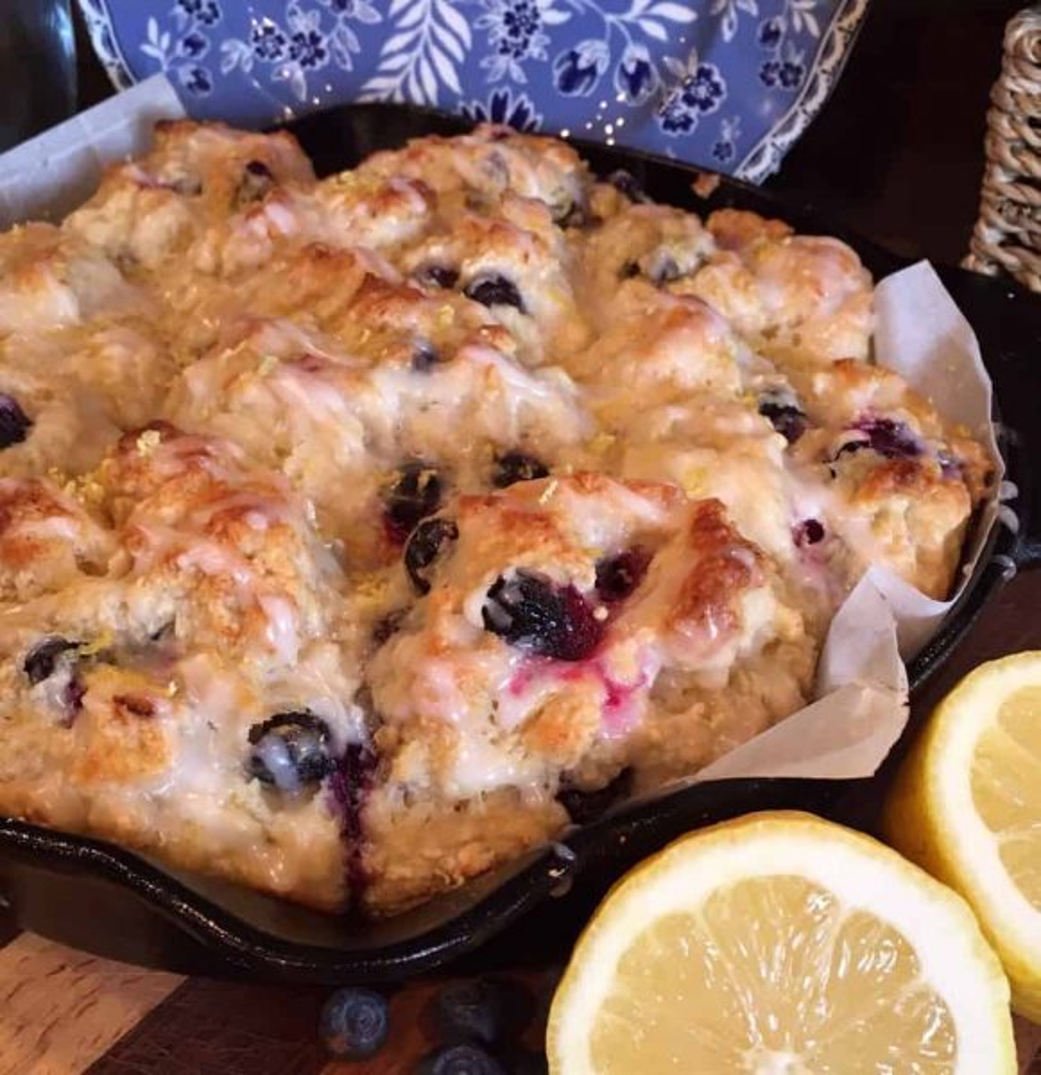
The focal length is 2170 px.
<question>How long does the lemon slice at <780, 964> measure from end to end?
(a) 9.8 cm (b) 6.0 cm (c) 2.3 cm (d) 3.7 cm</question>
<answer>b</answer>
